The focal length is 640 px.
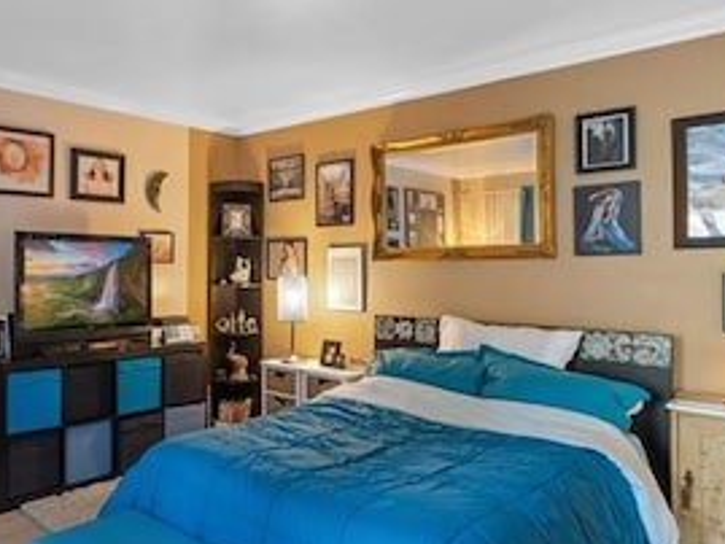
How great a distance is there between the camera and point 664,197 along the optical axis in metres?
3.71

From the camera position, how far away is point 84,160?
13.5 feet

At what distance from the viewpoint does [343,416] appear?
10.2ft

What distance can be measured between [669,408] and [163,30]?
3.03 m

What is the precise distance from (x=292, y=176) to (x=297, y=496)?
131 inches

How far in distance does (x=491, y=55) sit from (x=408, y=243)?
126cm

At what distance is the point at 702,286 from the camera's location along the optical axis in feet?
11.9

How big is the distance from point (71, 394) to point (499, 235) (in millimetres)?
2772

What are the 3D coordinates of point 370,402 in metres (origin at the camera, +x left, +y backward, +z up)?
(0.01, -3.34, -0.66)

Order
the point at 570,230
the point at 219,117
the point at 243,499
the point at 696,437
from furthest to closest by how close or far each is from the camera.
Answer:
the point at 219,117 → the point at 570,230 → the point at 696,437 → the point at 243,499

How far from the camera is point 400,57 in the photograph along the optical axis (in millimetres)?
3946

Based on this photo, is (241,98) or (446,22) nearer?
(446,22)

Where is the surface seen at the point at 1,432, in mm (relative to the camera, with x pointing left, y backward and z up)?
(2050, -3211, -914)

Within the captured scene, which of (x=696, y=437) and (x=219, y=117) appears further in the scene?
(x=219, y=117)

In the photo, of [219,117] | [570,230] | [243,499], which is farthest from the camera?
[219,117]

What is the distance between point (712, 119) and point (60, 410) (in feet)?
12.4

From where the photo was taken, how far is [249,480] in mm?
2217

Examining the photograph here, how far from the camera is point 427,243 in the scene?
4414mm

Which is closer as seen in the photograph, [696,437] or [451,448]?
[451,448]

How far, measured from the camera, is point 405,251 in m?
4.48

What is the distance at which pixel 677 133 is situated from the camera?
3673mm

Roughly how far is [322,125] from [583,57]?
5.91 feet

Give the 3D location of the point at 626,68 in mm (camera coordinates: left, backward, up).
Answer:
(-1287, -3800, 1070)
